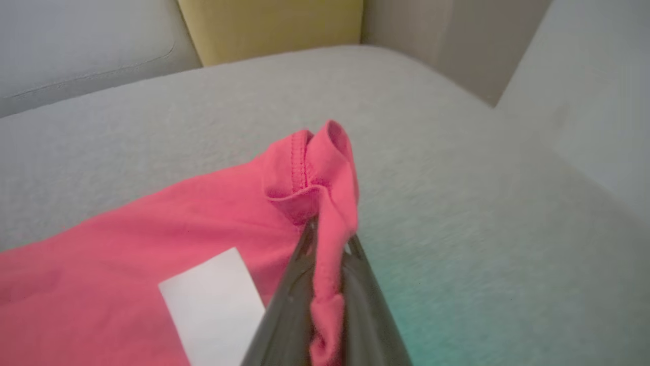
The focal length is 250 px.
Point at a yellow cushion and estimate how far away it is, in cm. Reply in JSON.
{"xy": [242, 29], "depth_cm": 39.6}
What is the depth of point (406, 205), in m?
0.175
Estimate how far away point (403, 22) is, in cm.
41.2
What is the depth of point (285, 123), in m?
0.226
